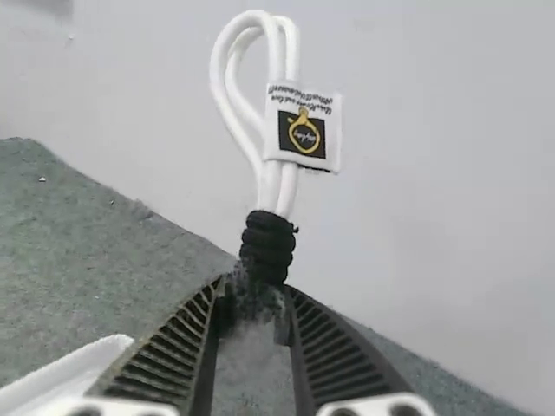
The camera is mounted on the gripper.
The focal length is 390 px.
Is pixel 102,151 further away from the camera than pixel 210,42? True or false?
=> true
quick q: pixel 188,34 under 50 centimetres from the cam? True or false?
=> true
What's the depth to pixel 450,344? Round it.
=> 44 centimetres
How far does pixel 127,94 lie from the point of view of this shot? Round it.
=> 50 centimetres
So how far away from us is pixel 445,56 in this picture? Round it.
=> 34 centimetres
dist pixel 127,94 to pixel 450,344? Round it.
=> 50 centimetres
